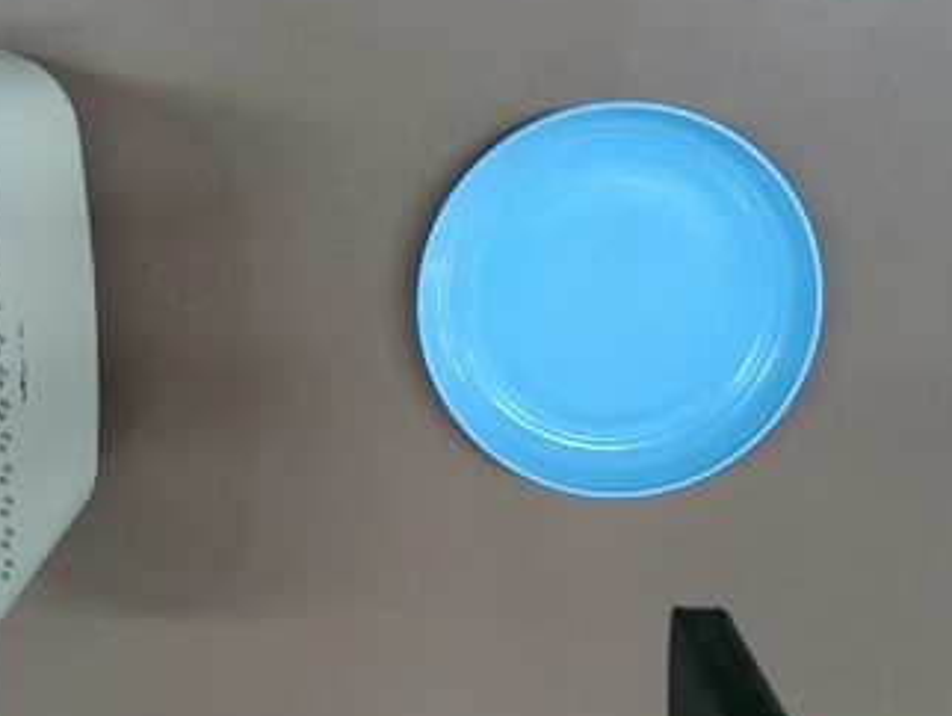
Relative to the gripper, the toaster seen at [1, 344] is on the left.
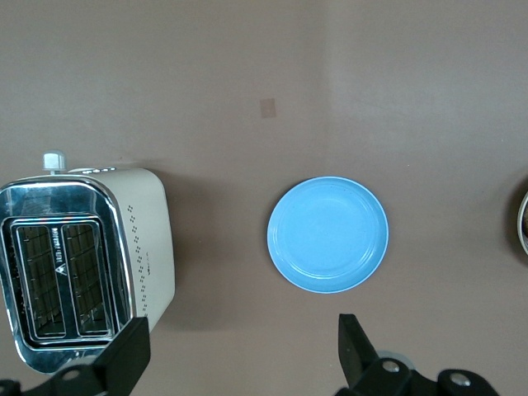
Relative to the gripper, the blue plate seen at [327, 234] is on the right.
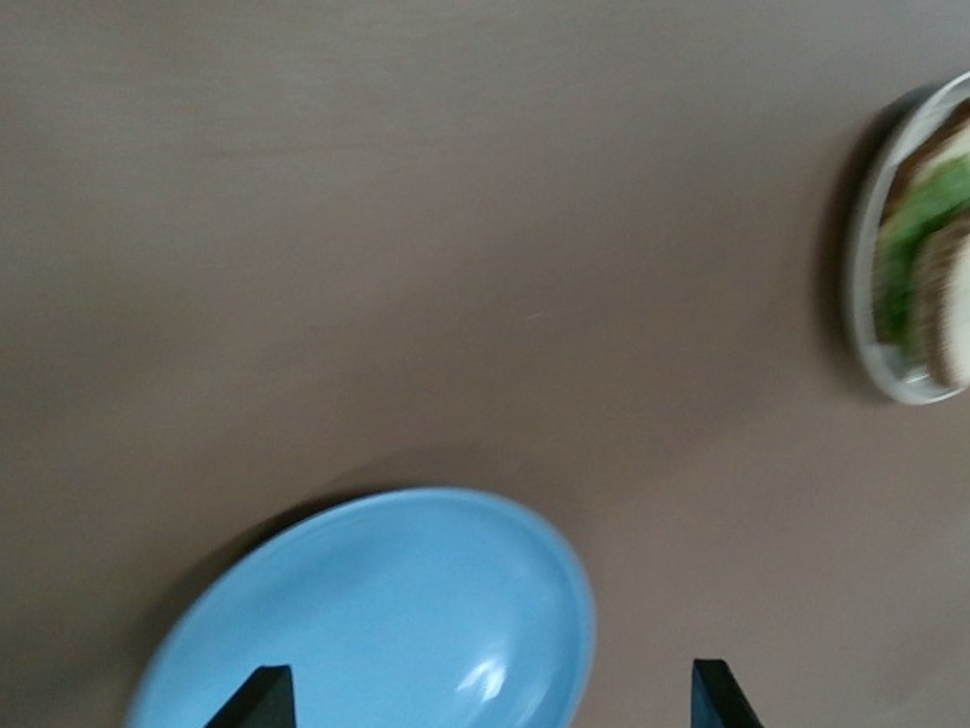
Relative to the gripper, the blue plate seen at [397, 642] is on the left.
